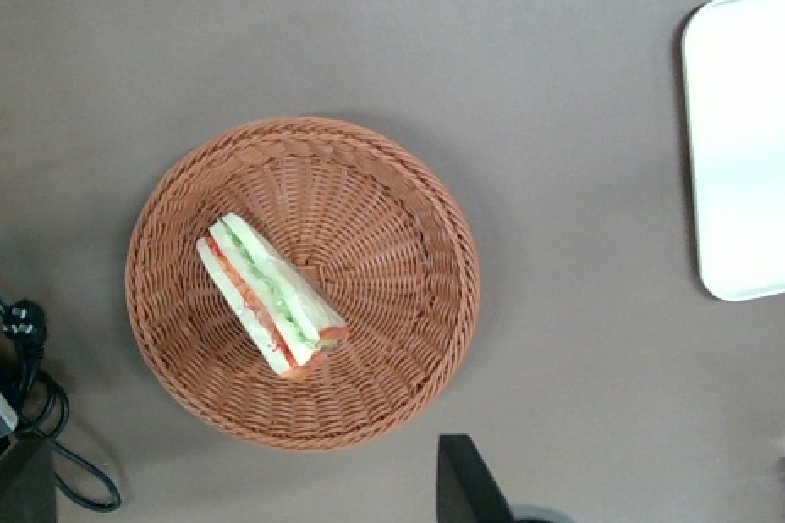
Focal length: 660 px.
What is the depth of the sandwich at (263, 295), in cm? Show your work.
Physical span ≈ 6.0 cm
Opposite edges: (239, 318), (294, 268)
Span in pixels = √((294 - 239)² + (318 - 268)²) = 74 px
Depth = focal length × physical span / span in pixels = 660 × 6.0 / 74 = 53.5 cm
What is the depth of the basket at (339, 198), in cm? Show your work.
Physical span ≈ 28.9 cm
Opposite edges: (126, 283), (477, 283)
Span in pixels = 477 - 126 = 351 px
Depth = focal length × physical span / span in pixels = 660 × 28.9 / 351 = 54.3 cm
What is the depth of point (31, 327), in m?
0.588
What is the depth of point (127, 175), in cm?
57.4
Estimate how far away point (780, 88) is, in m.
0.548
